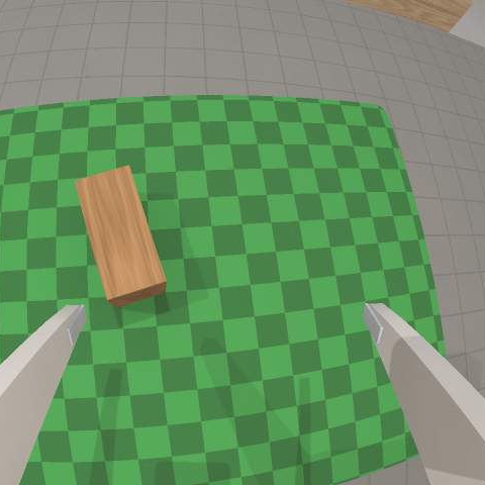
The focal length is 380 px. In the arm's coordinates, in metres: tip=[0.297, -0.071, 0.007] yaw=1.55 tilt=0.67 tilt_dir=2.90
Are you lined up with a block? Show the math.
Block: pixel (120, 237)
Spot straight below the gripper: (197, 329)
Gap right in the image ≈ -0.043 m
Gap up in the image ≈ 0.042 m
Image right, in the arm's axes = (cos(yaw), sin(yaw)) = (cos(1.55), sin(1.55)) = (0.021, 1.000)
Image up, in the arm's axes = (-sin(yaw), cos(yaw)) = (-1.000, 0.021)
Move = gap right × image right + gap up × image up = -0.043 × (0.021, 1.000) + 0.042 × (-1.000, 0.021) = (-0.043, -0.042) m
New position = tip + move = (0.297, -0.071) + (-0.043, -0.042) = (0.254, -0.113) m
Distance to move = √((-0.043)² + (-0.042)²) = 0.060 m
Lined up (within 0.02 m)? 0.060 ≥ 0.02, so no
